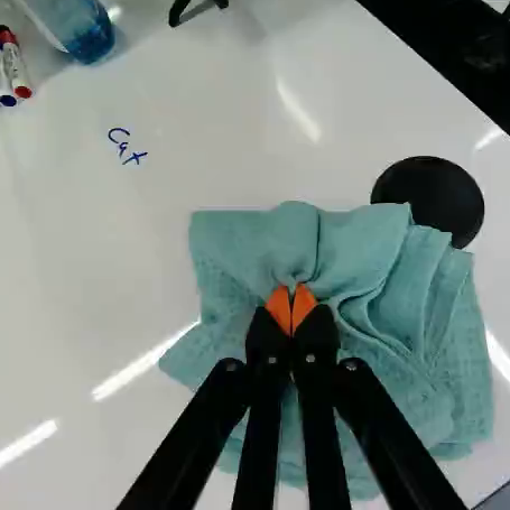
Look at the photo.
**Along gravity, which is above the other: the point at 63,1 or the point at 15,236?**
point at 63,1

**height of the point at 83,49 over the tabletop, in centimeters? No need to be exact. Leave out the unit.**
2

